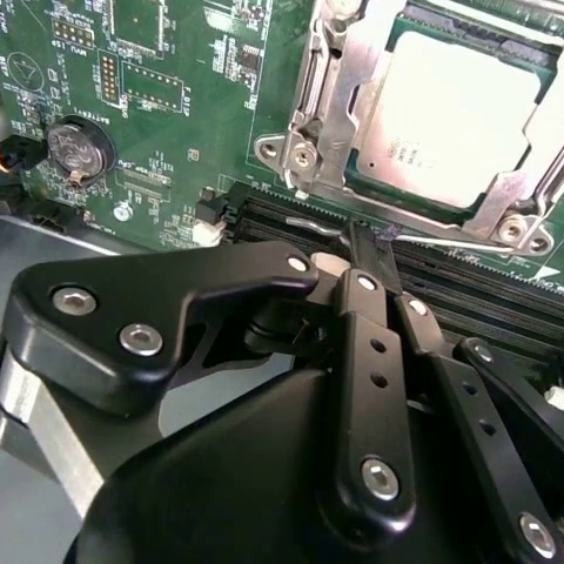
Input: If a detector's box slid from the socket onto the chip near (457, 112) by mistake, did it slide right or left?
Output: right
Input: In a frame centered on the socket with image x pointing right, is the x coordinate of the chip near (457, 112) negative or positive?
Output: positive
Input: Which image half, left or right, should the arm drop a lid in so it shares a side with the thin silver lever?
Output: right
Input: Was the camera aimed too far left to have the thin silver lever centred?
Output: yes
